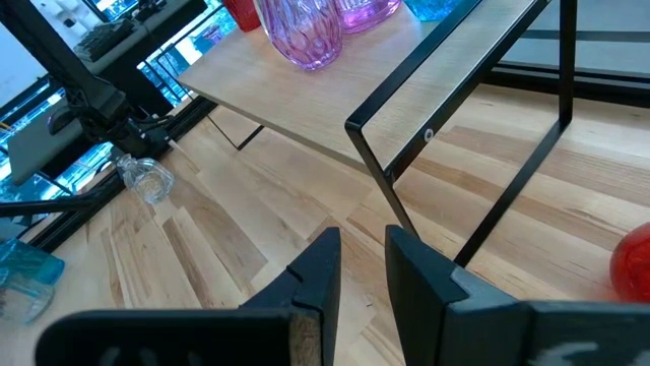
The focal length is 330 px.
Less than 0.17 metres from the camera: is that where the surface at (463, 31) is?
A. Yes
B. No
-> B
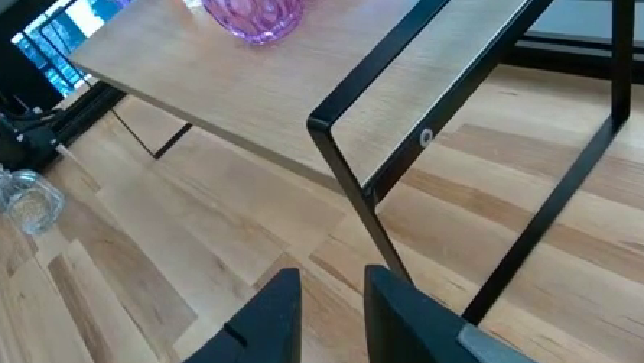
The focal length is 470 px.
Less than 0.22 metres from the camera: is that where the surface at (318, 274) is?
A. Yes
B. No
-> B
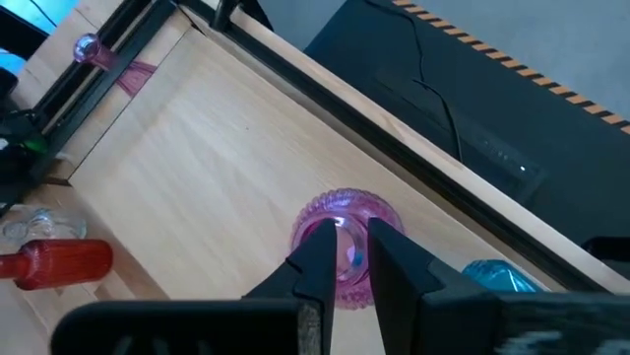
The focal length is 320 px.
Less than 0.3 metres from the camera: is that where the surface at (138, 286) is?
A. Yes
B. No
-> B
